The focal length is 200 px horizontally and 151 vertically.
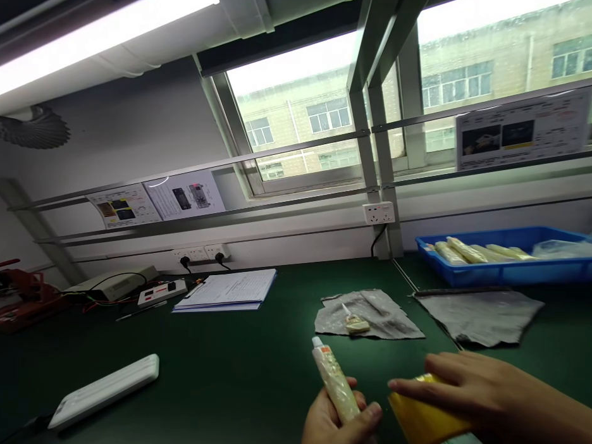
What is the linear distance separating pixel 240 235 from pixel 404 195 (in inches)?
25.98

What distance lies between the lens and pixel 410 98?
642 mm

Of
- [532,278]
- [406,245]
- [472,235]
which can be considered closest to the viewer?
[532,278]

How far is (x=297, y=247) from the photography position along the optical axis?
2.822 ft

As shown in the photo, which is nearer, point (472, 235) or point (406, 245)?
point (472, 235)

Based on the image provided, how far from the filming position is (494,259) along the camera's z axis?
0.52 meters

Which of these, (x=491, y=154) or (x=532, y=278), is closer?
(x=532, y=278)

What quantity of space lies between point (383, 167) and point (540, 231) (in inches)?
21.53

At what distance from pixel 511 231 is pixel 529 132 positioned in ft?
1.24

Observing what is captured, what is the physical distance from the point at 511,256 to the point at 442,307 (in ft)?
0.94

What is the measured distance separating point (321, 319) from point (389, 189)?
1.765ft

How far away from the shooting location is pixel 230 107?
2.441ft

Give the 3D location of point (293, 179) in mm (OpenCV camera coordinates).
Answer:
(-11, -226, 803)

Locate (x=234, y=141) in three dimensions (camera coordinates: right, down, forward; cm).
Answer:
(-23.8, -41.5, 77.6)

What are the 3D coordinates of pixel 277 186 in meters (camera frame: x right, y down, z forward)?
(-0.077, -0.195, 0.824)

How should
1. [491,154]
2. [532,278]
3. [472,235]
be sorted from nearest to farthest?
[532,278] < [491,154] < [472,235]

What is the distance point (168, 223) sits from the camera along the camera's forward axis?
0.83 metres

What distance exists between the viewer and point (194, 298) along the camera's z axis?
0.69 m

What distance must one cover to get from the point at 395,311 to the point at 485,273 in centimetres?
25.3

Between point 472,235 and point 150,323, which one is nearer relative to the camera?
point 472,235

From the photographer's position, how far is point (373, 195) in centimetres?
64.5

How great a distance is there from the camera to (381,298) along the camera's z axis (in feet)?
1.65

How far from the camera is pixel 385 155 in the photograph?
0.60 m
